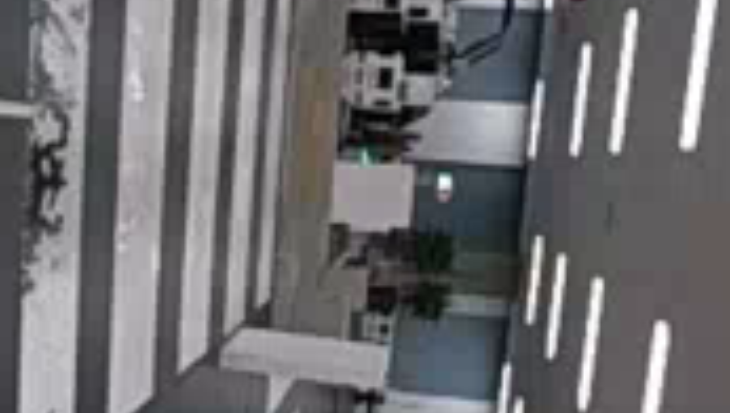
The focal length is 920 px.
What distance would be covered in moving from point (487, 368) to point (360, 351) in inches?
378.07

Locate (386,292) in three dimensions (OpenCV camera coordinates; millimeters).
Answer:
(293, 1381, 14544)

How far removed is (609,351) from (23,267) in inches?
250.89

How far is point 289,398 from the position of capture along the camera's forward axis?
7.904 m

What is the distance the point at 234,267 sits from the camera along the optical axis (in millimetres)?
5098

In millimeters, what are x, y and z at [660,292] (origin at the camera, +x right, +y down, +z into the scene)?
(1994, 613, 6587)

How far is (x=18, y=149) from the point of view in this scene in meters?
2.282

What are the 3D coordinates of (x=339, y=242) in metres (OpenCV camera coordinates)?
(-0.290, 0.389, 9.689)

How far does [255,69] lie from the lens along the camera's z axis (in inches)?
208.10

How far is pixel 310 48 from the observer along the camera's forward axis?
6991 millimetres

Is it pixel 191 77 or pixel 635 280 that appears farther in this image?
pixel 635 280

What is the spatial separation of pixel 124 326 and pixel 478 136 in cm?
1172.2

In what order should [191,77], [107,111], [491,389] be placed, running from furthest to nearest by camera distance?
[491,389]
[191,77]
[107,111]

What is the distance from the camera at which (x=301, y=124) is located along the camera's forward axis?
23.019ft

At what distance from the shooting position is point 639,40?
26.898 ft

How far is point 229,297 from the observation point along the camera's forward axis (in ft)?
16.649

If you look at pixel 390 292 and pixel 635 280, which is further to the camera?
pixel 390 292

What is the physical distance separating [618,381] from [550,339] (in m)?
3.298

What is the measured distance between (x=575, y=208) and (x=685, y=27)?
3.746 meters

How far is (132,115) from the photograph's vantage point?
10.440 feet

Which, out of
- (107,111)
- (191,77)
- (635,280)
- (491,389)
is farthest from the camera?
(491,389)

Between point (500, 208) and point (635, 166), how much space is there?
6702 millimetres
